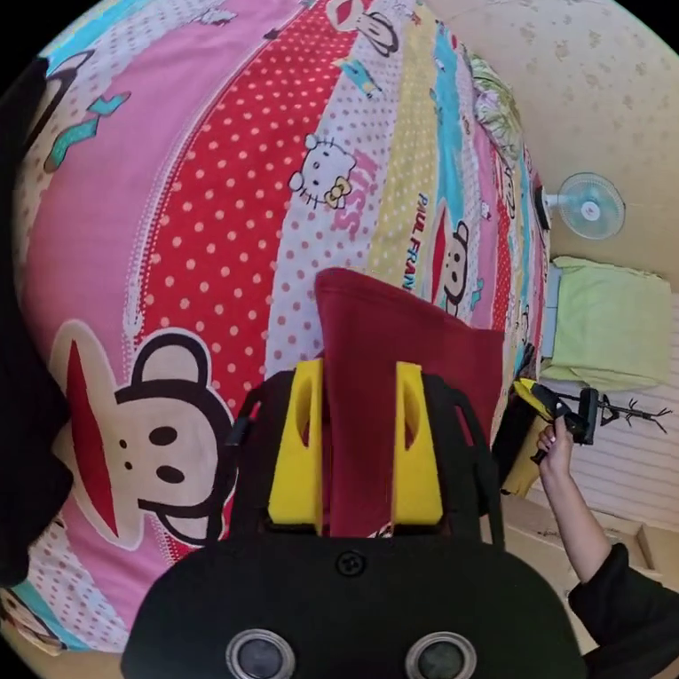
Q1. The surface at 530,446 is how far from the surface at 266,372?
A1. about 34.9 inches

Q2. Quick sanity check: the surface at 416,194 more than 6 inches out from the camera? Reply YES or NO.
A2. YES

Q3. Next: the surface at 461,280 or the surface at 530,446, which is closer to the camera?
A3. the surface at 461,280

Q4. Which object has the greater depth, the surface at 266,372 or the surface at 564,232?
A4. the surface at 564,232

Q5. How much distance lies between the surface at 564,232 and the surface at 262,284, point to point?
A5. about 85.6 inches

